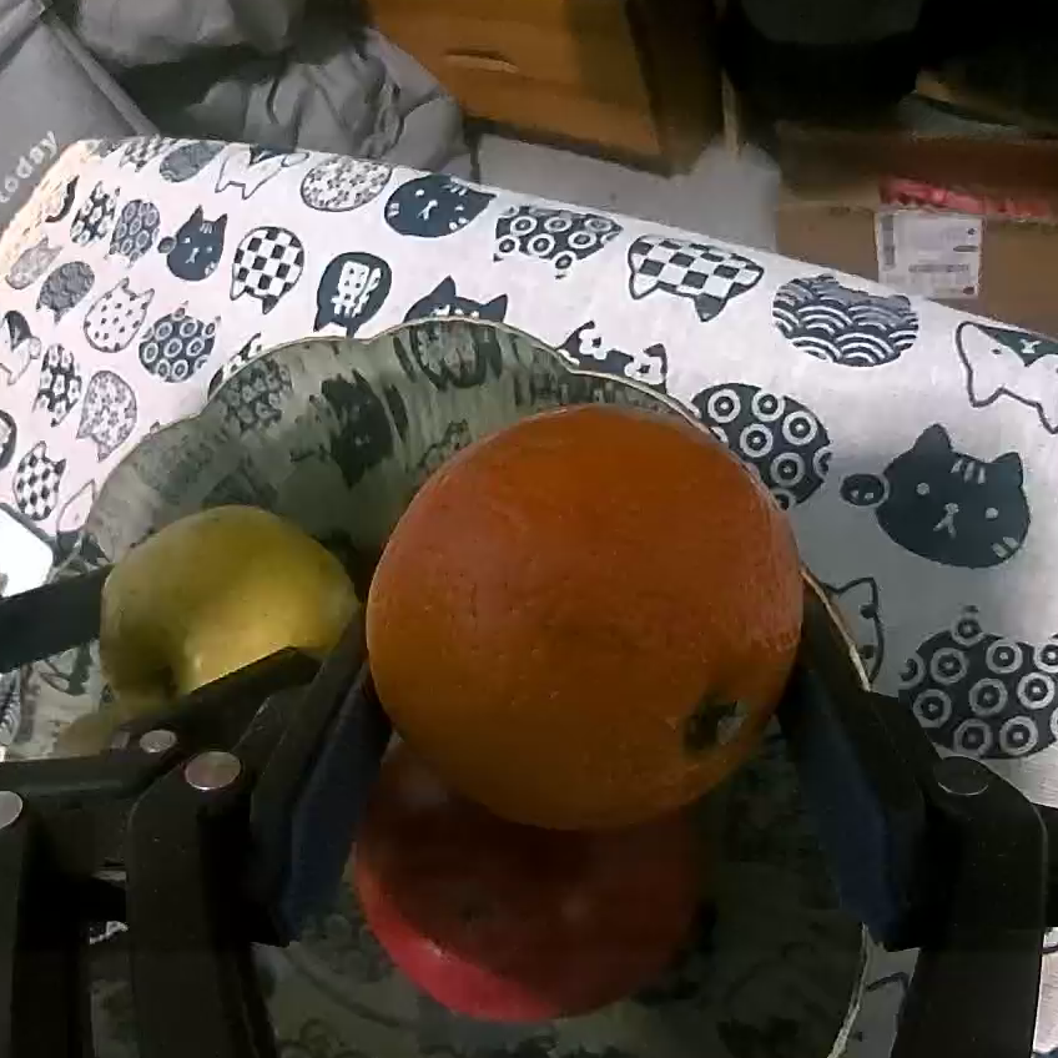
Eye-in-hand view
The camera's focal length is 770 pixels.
Looking from the bottom of the picture upward, is the large orange at (588, 590) seen earlier than the red apple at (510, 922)?
(a) yes (b) no
b
To move the cloth at (1003, 505) closer to the middle of the picture, which way would it have to go, right or left?
(a) right (b) left
b
